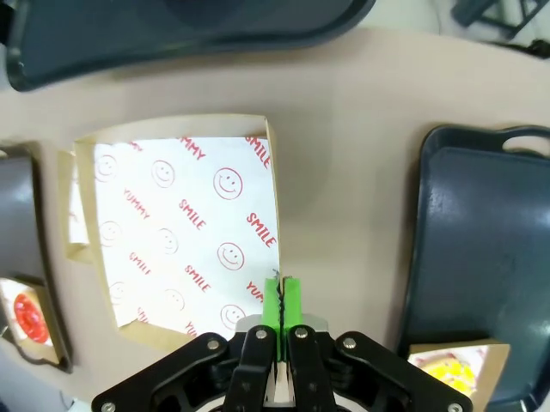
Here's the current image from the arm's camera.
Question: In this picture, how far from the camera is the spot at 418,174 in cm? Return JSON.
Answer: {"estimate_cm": 26.3}

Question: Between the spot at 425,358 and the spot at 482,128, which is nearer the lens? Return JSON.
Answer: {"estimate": "spot at 482,128"}

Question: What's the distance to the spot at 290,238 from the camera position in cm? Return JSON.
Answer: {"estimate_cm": 31.8}

